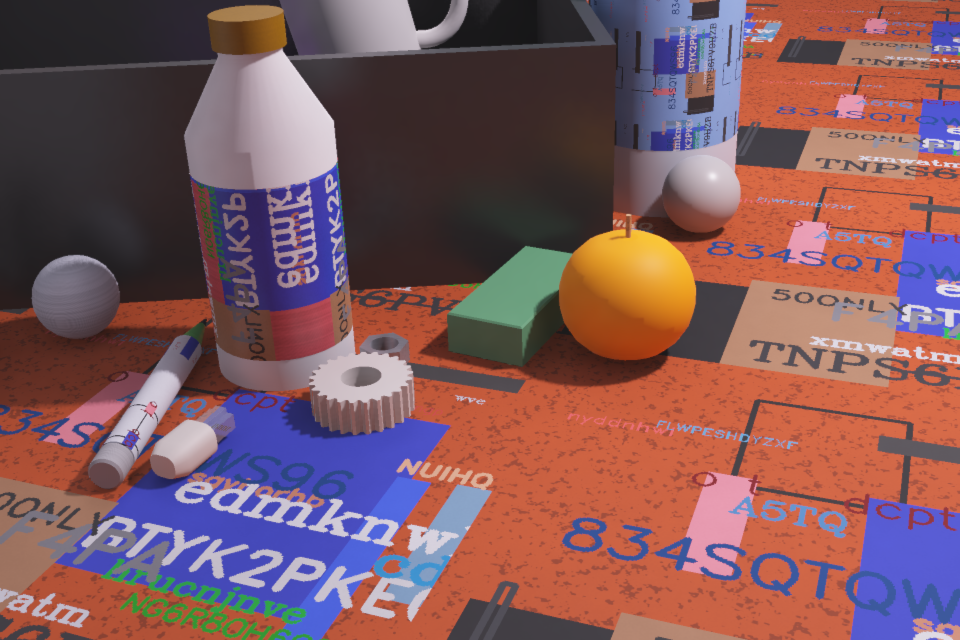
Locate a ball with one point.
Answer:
(75,296)

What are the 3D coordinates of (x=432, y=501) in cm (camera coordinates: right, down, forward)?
(-1.8, 6.7, 43.2)

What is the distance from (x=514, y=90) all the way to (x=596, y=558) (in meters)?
0.25

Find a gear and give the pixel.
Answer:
(362, 393)

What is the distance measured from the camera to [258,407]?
0.50 meters

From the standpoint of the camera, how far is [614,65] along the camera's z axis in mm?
554

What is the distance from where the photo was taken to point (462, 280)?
60.0cm

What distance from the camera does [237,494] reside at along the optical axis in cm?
44.0

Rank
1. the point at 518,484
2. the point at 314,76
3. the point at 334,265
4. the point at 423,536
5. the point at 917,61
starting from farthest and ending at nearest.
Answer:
the point at 917,61
the point at 314,76
the point at 334,265
the point at 518,484
the point at 423,536

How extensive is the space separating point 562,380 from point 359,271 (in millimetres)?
140

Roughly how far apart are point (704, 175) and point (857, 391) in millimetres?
176

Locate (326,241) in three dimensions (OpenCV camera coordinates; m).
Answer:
(-0.065, -0.033, 0.492)

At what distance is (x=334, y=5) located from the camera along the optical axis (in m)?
0.63

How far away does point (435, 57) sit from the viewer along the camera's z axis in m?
0.55

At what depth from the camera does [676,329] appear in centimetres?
50.2

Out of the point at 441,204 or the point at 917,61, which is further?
the point at 917,61

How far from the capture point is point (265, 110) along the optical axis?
0.46 m

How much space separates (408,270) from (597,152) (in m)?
0.11

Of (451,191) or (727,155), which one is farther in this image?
(727,155)
